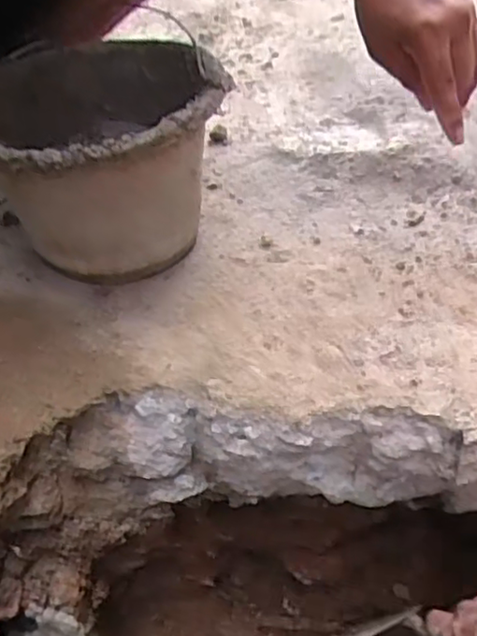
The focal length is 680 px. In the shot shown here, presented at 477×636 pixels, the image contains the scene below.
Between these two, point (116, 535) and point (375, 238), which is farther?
point (375, 238)

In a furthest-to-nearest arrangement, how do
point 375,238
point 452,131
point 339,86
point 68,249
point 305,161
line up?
point 339,86 → point 305,161 → point 375,238 → point 68,249 → point 452,131

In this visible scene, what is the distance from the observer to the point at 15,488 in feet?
1.642

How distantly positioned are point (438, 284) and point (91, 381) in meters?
0.314

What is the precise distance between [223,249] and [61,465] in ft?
0.851

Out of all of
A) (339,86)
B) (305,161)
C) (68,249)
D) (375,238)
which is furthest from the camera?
(339,86)

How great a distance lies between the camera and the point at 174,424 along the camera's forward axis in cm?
53.1

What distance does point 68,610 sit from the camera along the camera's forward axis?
54.9cm

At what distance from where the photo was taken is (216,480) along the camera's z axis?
561 millimetres

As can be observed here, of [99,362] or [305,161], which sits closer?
[99,362]

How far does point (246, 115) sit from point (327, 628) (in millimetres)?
631

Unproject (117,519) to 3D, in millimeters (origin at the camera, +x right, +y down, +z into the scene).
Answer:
(-101, 168, 561)

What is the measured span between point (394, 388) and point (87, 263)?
0.940 ft

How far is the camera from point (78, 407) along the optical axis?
1.701ft

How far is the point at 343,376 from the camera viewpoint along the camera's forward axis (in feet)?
1.722

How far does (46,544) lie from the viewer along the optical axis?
0.548 metres

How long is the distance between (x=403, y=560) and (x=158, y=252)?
37.8 centimetres

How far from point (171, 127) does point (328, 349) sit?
211 millimetres

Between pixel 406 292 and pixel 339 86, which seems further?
pixel 339 86

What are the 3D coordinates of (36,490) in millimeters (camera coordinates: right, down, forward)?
(-158, 135, 526)

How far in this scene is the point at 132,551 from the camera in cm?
58.6

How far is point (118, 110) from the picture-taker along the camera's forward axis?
691 millimetres

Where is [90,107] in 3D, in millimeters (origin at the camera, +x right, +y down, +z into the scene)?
(-149, -212, 686)
